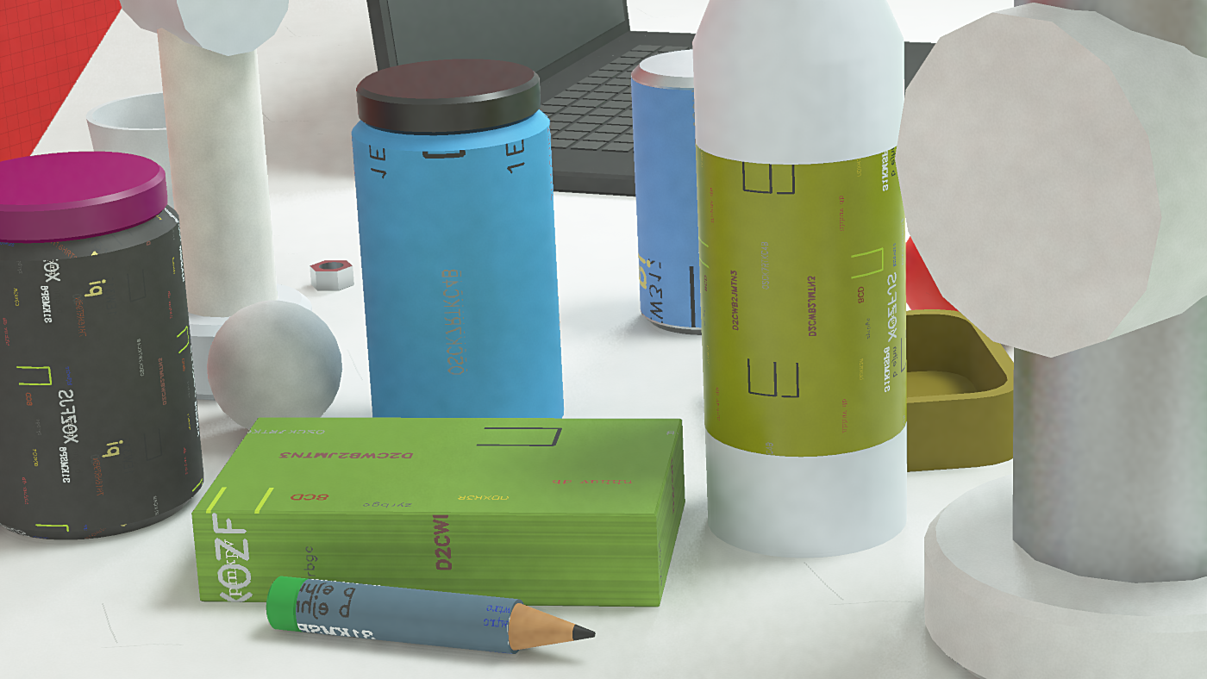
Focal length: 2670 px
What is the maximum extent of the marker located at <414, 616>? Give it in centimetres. ~11.9cm.
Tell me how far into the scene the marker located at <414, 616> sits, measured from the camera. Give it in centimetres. ~91.5cm.
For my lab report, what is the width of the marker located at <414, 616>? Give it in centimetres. ~1.8cm.
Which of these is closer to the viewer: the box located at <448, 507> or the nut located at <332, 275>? The box.
